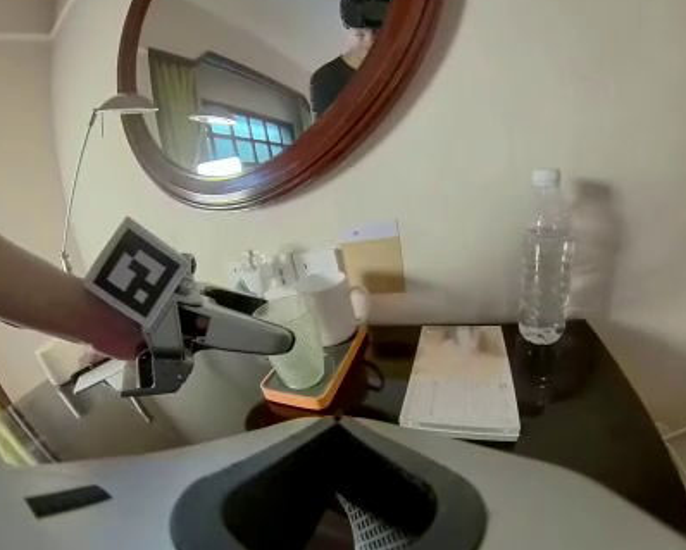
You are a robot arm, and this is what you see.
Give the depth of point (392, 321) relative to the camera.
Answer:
0.443 m
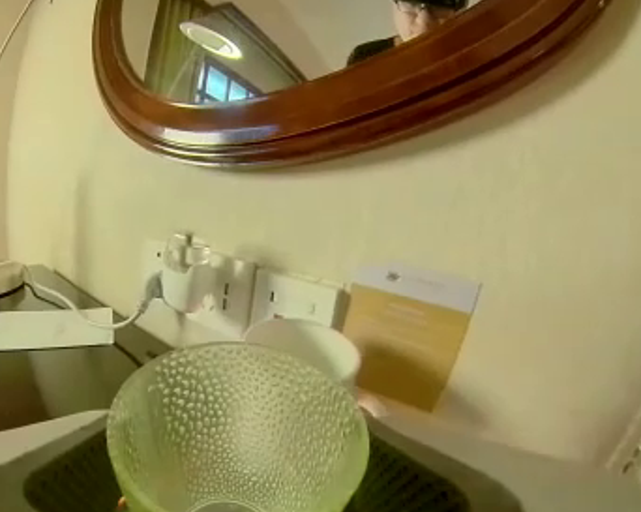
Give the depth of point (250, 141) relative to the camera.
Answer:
0.247 m
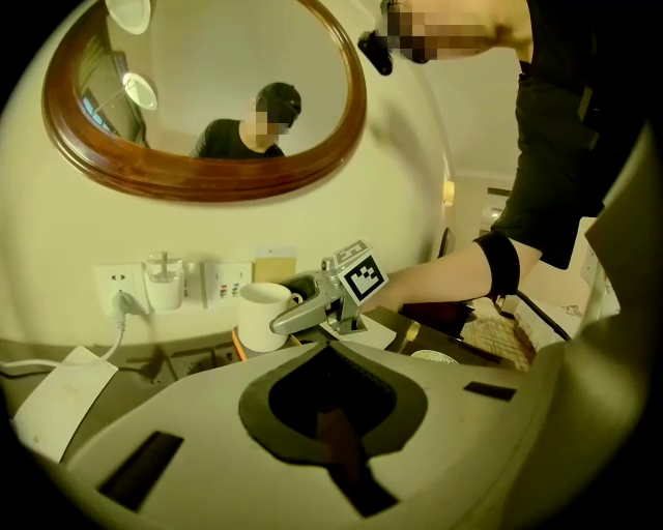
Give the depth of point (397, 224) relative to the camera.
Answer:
0.729 m
